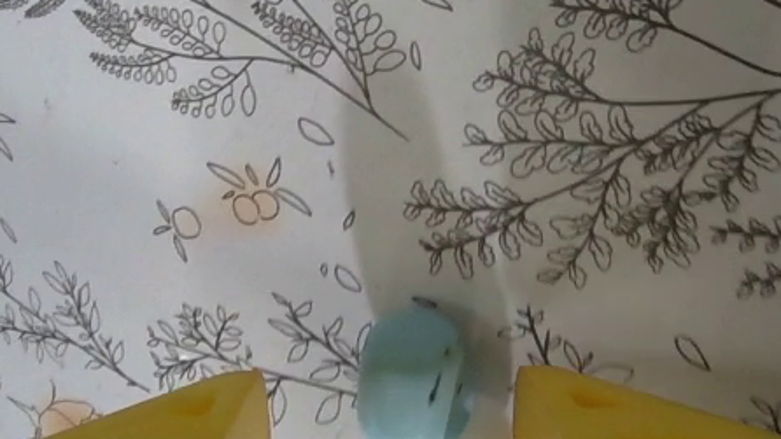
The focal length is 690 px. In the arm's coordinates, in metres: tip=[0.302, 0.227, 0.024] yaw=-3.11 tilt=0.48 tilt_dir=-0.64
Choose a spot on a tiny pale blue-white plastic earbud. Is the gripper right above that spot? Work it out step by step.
Tiny pale blue-white plastic earbud: pixel (415, 396)
Spot straight below the gripper: (397, 394)
Error right in the image ≈ 0.003 m
Error up in the image ≈ 0.000 m
Image right, in the arm's axes = (cos(yaw), sin(yaw)) = (cos(-3.11), sin(-3.11)) = (-1.000, -0.032)
Image up, in the arm's axes = (-sin(yaw), cos(yaw)) = (0.032, -1.000)
Move = error right * image right + error up * image up = 0.003 * (-1.000, -0.032) + 0.000 * (0.032, -1.000) = (-0.003, 0.000) m
Goal = tip + move = (0.302, 0.227) + (-0.003, 0.000) = (0.299, 0.227) m
Length of the move = sqrt((-0.003)^2 + 0.000^2) = 0.003 m
Lined up (within 0.02 m)? 0.003 < 0.02, so yes
